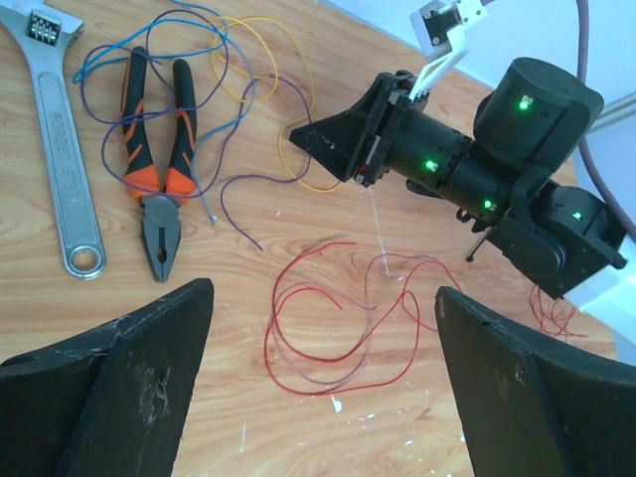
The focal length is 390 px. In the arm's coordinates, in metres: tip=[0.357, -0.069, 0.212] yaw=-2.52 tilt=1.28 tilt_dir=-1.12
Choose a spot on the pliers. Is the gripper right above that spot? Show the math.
Pliers: at (160, 223)
Going straight down, the gripper lands at: (197, 336)
Error right in the image ≈ -0.045 m
Error up in the image ≈ 0.081 m
Image right, in the arm's axes = (cos(yaw), sin(yaw)) = (cos(-2.52), sin(-2.52)) = (-0.813, -0.582)
Image up, in the arm's axes = (-sin(yaw), cos(yaw)) = (0.582, -0.813)
Move = error right × image right + error up × image up = -0.045 × (-0.813, -0.582) + 0.081 × (0.582, -0.813) = (0.084, -0.040) m
Goal = tip + move = (0.357, -0.069) + (0.084, -0.040) = (0.441, -0.109) m
Distance to move = √(0.084² + (-0.040)²) = 0.093 m
Lined up (within 0.02 m)? 0.093 ≥ 0.02, so no
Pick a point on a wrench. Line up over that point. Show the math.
Wrench: at (45, 32)
Going straight down, the gripper lands at: (197, 336)
Error right in the image ≈ -0.151 m
Error up in the image ≈ 0.212 m
Image right, in the arm's axes = (cos(yaw), sin(yaw)) = (cos(-2.52), sin(-2.52)) = (-0.813, -0.582)
Image up, in the arm's axes = (-sin(yaw), cos(yaw)) = (0.582, -0.813)
Move = error right × image right + error up × image up = -0.151 × (-0.813, -0.582) + 0.212 × (0.582, -0.813) = (0.246, -0.084) m
Goal = tip + move = (0.357, -0.069) + (0.246, -0.084) = (0.603, -0.153) m
Distance to move = √(0.246² + (-0.084)²) = 0.260 m
Lined up before the move (within 0.02 m)? 0.260 ≥ 0.02, so no
